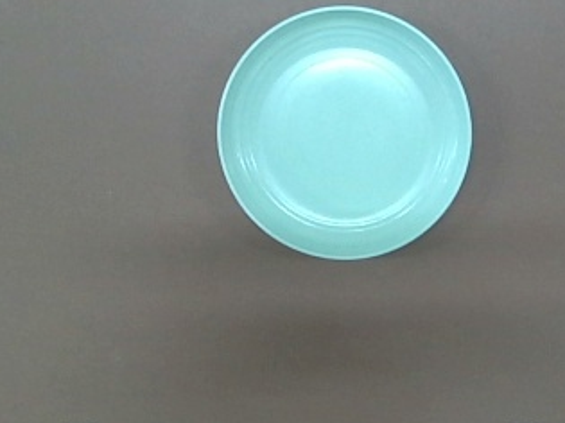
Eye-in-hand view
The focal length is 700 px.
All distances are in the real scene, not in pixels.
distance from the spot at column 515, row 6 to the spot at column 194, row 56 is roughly 26 centimetres
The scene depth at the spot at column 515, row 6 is 53 centimetres.
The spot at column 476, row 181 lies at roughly 56 centimetres from the camera.
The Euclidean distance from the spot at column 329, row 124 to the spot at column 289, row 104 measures 3 centimetres.
